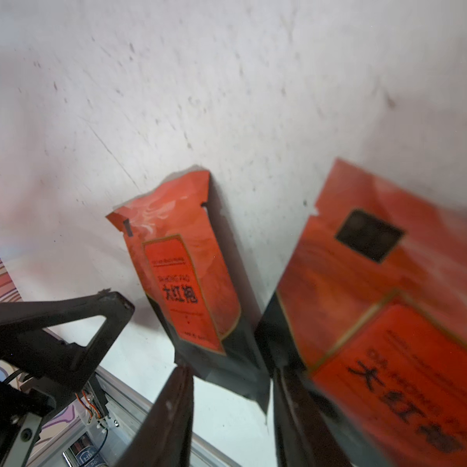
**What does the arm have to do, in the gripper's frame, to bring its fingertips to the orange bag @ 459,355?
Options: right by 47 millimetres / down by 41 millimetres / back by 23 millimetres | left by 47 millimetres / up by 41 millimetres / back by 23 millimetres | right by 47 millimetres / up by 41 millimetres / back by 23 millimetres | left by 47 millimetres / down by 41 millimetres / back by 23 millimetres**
right by 47 millimetres / up by 41 millimetres / back by 23 millimetres

